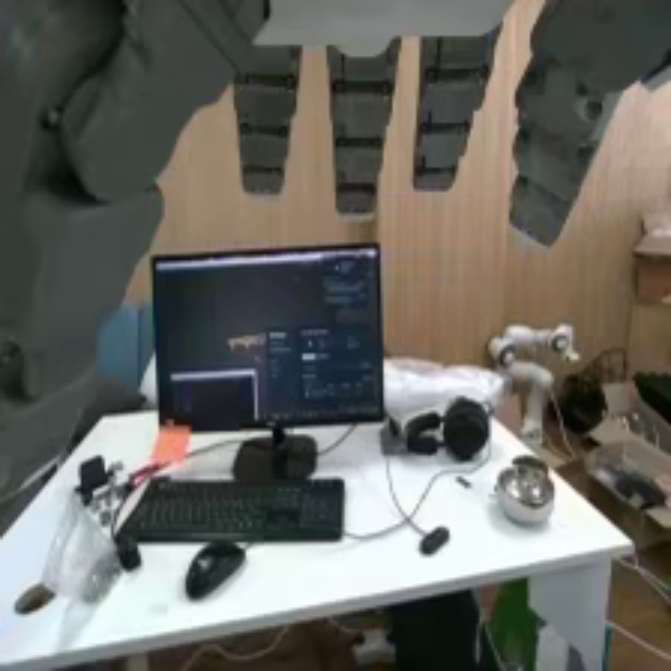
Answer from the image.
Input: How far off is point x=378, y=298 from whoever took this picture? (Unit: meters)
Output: The camera is 0.992 m from point x=378, y=298.
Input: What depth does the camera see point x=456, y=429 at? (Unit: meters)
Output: Looks like 1.008 m.
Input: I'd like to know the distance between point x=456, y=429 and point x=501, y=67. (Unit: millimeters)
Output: It comes to 2281 mm.
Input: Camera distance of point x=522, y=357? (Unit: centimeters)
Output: Looks like 294.0 cm.
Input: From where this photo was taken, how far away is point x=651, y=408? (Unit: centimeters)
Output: 231.5 cm from the camera.
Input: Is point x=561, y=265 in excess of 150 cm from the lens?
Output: yes
